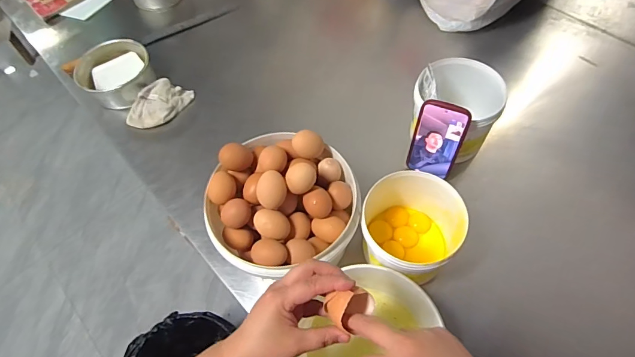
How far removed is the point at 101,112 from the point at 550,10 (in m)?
1.11

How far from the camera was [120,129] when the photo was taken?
0.85 meters

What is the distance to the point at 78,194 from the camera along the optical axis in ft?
5.56

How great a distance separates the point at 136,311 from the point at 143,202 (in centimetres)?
44.6

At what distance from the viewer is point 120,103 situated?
885 mm

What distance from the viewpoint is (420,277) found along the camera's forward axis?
0.66 metres

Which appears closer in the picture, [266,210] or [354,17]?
[266,210]

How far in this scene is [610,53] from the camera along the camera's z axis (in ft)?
2.94

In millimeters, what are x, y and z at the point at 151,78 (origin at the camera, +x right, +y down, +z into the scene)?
(-392, -237, 911)

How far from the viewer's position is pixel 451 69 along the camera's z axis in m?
0.75

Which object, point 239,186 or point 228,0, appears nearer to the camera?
point 239,186

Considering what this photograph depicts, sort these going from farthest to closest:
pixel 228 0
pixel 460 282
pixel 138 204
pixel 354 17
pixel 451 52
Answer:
1. pixel 138 204
2. pixel 228 0
3. pixel 354 17
4. pixel 451 52
5. pixel 460 282

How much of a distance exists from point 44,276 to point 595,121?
74.90 inches

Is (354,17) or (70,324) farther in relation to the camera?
(70,324)

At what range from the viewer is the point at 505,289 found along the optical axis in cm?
64.5

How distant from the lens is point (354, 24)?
113.9cm

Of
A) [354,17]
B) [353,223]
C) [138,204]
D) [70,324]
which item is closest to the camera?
[353,223]

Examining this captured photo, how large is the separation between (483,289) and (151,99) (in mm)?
766

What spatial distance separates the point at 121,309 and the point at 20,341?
0.38 m

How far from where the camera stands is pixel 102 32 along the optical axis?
1147mm

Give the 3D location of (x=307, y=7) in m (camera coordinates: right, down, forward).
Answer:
(-0.033, -0.545, 1.232)

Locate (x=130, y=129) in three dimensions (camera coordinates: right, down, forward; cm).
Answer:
(-41.1, -10.9, 84.9)

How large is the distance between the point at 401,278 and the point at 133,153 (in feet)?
2.02
